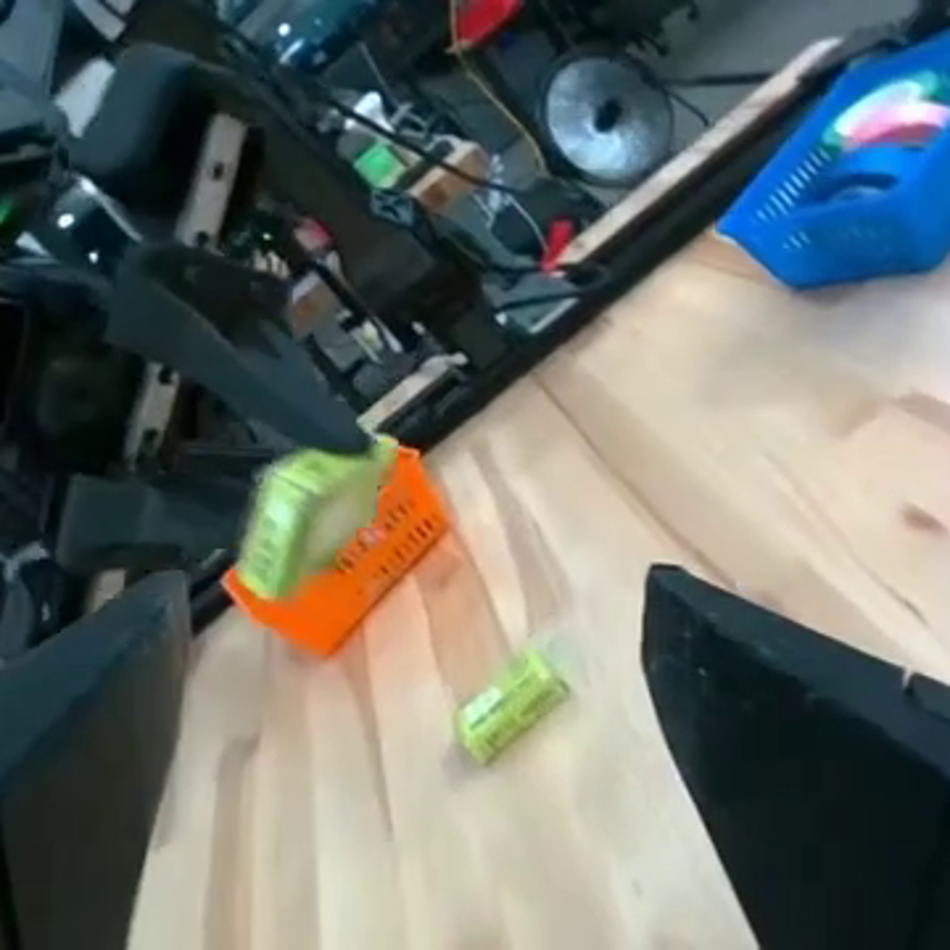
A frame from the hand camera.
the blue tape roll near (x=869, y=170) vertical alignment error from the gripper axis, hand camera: Up by 0.05m
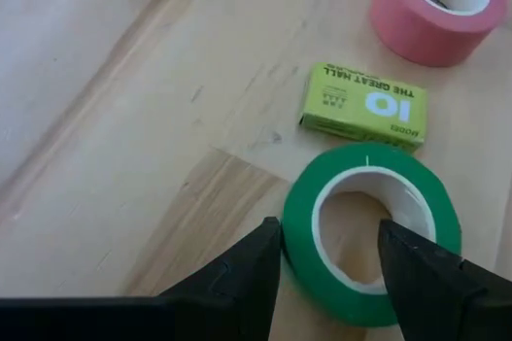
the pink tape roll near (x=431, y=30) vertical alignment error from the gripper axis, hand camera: Up by 0.07m
